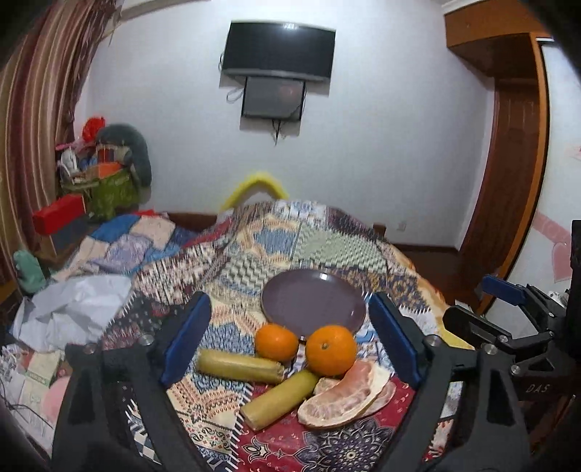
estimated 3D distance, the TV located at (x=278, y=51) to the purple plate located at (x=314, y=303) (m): 1.490
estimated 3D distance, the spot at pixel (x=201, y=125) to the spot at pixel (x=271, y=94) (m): 0.524
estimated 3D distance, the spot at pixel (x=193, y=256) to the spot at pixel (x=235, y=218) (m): 0.343
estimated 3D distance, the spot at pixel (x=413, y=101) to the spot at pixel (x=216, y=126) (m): 1.510
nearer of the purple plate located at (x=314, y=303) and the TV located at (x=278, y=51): purple plate
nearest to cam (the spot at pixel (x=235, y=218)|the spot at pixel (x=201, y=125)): spot at pixel (x=235, y=218)
